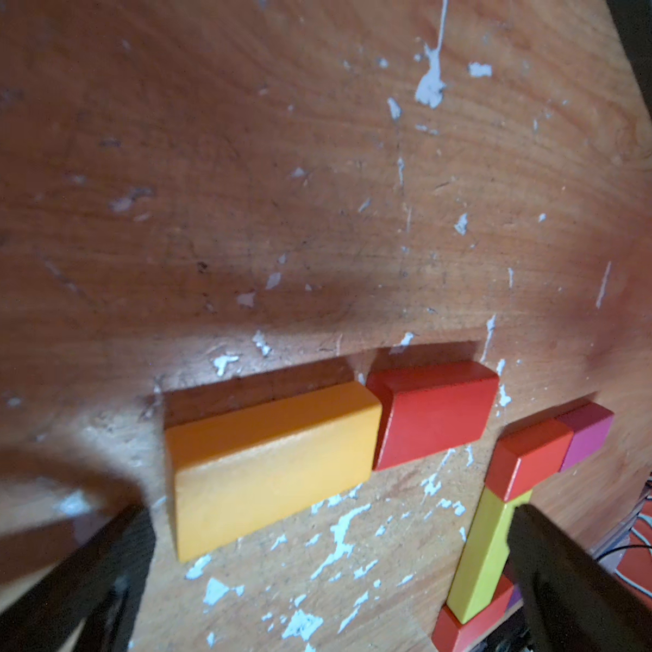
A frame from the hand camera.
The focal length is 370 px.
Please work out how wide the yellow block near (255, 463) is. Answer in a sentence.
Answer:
I'd say 0.030 metres.
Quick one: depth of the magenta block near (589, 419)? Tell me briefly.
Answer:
0.240 metres, roughly.
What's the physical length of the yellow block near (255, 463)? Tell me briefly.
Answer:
Looks like 0.058 metres.
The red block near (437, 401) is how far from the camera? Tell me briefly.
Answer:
Close to 0.129 metres.
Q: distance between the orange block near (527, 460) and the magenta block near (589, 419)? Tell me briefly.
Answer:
Straight line: 0.080 metres.
